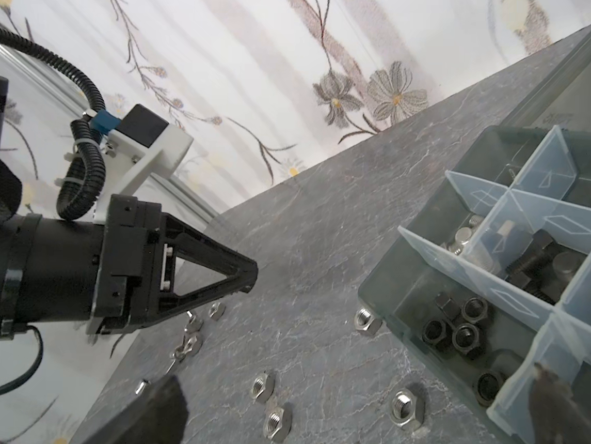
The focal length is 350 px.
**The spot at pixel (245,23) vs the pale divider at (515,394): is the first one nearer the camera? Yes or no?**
No

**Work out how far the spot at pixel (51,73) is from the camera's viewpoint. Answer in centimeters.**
Approximately 80.2 cm

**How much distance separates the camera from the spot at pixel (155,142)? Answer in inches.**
Approximately 10.8 in

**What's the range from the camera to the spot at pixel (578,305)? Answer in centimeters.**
Approximately 16.7 cm

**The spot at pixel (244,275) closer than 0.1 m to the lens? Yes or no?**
No

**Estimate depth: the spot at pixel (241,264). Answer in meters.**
Approximately 0.283 m

